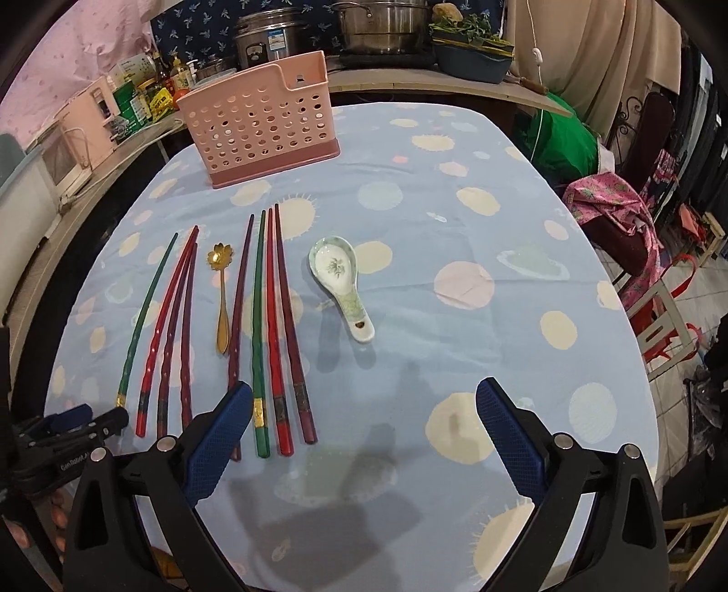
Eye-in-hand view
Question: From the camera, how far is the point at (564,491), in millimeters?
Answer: about 44 mm

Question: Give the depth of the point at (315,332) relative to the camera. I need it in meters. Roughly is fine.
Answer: about 0.20 m

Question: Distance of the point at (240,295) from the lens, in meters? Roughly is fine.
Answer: about 0.22 m

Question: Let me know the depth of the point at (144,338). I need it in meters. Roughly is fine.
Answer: about 0.21 m

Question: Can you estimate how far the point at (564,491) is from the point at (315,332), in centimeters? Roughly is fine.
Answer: about 18 cm

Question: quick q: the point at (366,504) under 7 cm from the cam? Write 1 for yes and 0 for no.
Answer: 0

